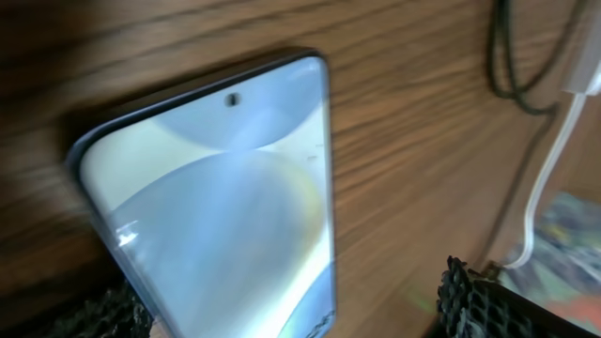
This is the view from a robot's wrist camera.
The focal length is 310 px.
How far does pixel (267, 115) lie from the point of view of this shot?
~0.089 m.
depth from camera for pixel (474, 147)
~0.235 m.
Is pixel (540, 23) or is pixel (225, 85) the farther one from the camera?
Pixel (540, 23).
Tell me how far into the scene pixel (24, 227) sits, measured from the camera.
~0.070 m.
Is pixel (26, 222) farther from the camera than pixel (429, 180)? Answer yes or no.
No.
Report the point-to-point distance between pixel (225, 85) and pixel (26, 222).
~0.056 m.
Distance from pixel (540, 23) to pixel (429, 180)?
~0.142 m.
